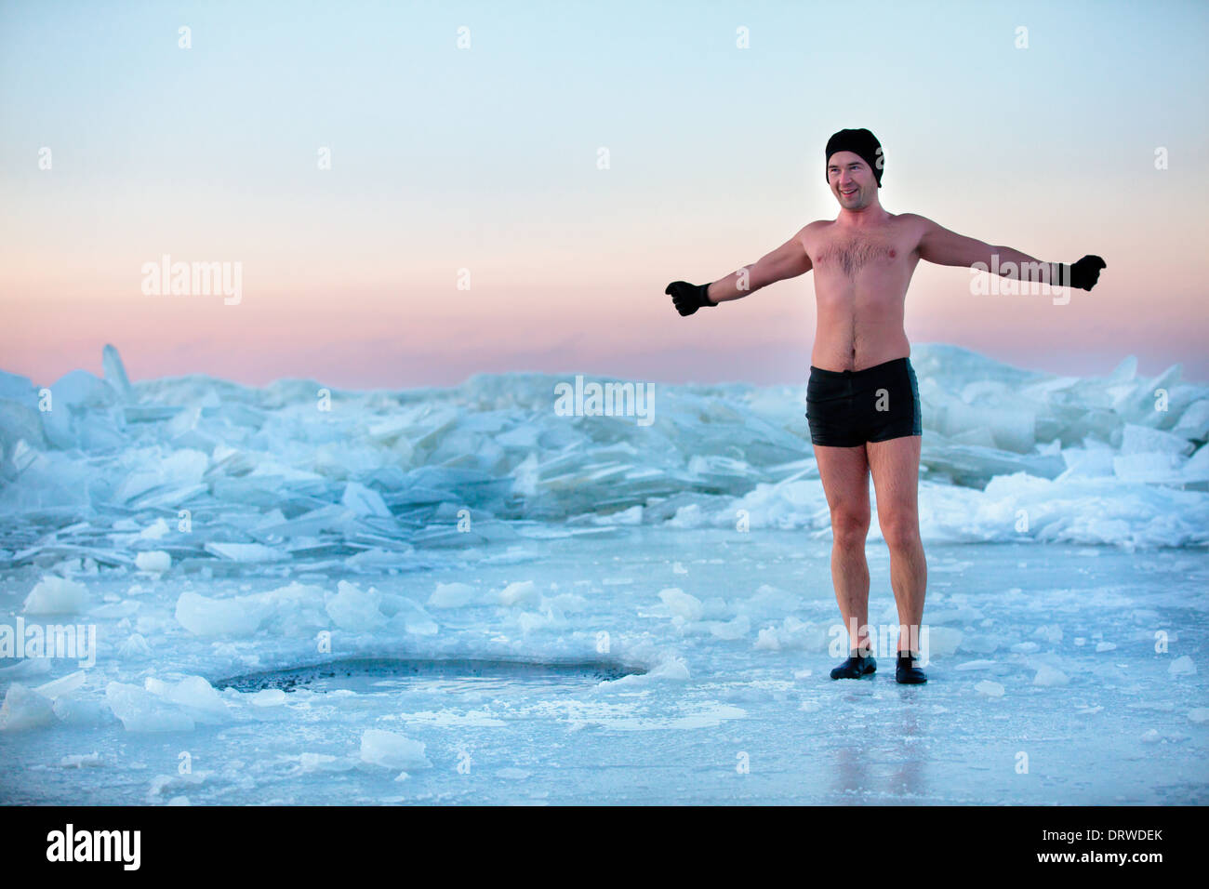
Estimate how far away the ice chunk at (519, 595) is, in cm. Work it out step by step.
Edges: (499, 595), (539, 593)
Actual size ≈ 14.4 cm
Size in pixels = sqrt((539 - 499)^2 + (595 - 593)^2) = 40 px
Focal length ≈ 1200 px
Depth = focal length * actual size / size in pixels = 1200 * 14.4 / 40 = 432.0 cm
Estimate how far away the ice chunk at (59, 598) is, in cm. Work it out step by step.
Edges: (25, 598), (89, 598)
Actual size ≈ 22.2 cm
Size in pixels = 89 - 25 = 64 px
Depth = focal length * actual size / size in pixels = 1200 * 22.2 / 64 = 416.2 cm
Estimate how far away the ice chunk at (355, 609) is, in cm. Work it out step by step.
Edges: (325, 606), (379, 606)
Actual size ≈ 17.5 cm
Size in pixels = 379 - 325 = 54 px
Depth = focal length * actual size / size in pixels = 1200 * 17.5 / 54 = 388.9 cm
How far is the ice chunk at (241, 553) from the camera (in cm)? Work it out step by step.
Edges: (209, 552), (287, 553)
Actual size ≈ 34.7 cm
Size in pixels = sqrt((287 - 209)^2 + (553 - 552)^2) = 78 px
Depth = focal length * actual size / size in pixels = 1200 * 34.7 / 78 = 533.8 cm
